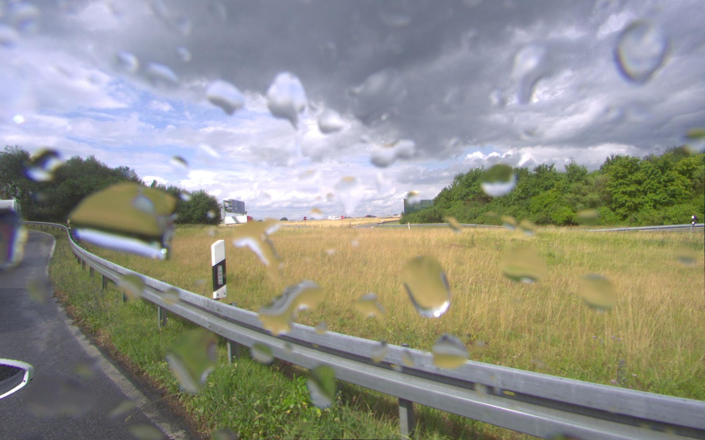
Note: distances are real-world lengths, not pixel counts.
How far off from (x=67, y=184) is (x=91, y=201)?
203 inches

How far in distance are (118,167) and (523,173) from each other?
7399 centimetres

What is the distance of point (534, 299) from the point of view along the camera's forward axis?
8515 millimetres

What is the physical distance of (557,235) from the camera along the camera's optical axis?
28846mm

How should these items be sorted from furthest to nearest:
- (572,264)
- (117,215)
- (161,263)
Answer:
(117,215)
(572,264)
(161,263)

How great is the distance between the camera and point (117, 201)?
5566cm

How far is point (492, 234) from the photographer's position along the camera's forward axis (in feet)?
101

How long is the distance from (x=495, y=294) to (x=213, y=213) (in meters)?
69.3

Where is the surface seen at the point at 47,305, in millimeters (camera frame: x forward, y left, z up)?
(6429, 5439, -1359)

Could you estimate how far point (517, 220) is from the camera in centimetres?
5337

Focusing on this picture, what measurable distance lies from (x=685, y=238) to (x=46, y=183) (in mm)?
75811

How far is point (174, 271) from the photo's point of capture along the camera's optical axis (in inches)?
397

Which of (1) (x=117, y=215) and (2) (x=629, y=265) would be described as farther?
(1) (x=117, y=215)

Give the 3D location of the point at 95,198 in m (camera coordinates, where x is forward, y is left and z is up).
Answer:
(59.63, 42.65, 4.46)

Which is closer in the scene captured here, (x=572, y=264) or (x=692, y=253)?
(x=572, y=264)

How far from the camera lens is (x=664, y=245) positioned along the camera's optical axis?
22577 millimetres

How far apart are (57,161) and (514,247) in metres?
67.5

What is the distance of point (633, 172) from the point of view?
151 feet

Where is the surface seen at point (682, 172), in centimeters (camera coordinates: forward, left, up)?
(4258, -3896, 622)

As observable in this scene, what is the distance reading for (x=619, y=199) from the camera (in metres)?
44.3

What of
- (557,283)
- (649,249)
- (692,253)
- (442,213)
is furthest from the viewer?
(442,213)

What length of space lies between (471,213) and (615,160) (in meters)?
21.1

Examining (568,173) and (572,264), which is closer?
(572,264)
